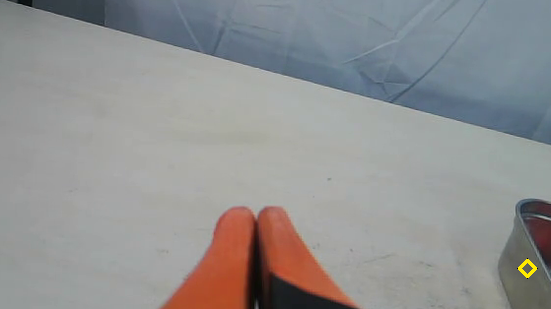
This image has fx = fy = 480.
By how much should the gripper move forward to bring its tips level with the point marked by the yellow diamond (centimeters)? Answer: 19.9 centimeters
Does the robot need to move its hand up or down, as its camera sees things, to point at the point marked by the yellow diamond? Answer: down
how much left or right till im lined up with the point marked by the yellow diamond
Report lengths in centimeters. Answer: 20.3 centimeters right
